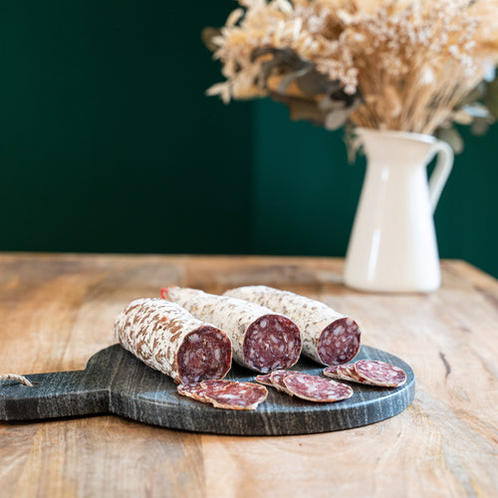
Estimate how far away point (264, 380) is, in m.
0.80
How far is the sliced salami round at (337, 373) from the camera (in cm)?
82.4
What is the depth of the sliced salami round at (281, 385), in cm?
77.7
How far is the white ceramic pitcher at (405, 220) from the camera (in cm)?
158.6
